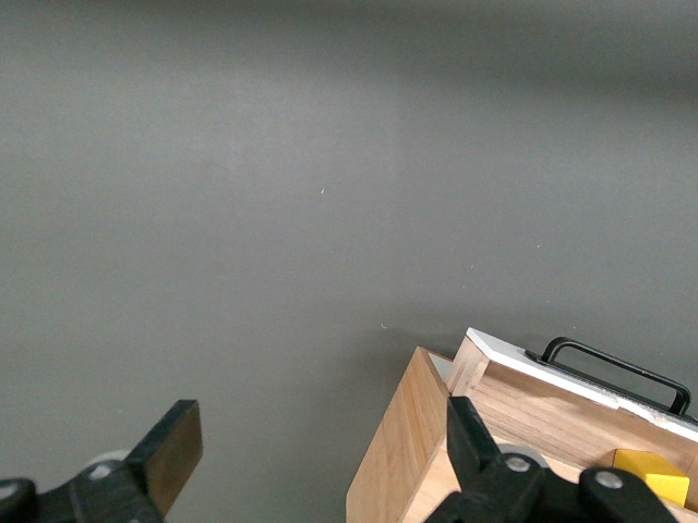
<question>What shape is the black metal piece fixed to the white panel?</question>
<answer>It is a long, narrow bar with bent ends, forming a flattened arch.</answer>
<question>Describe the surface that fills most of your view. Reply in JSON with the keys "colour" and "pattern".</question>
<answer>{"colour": "grey", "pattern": "plain"}</answer>
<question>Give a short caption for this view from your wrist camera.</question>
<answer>Open wooden drawer near gripper</answer>
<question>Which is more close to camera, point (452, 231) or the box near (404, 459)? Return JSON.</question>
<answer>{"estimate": "box near (404, 459)"}</answer>
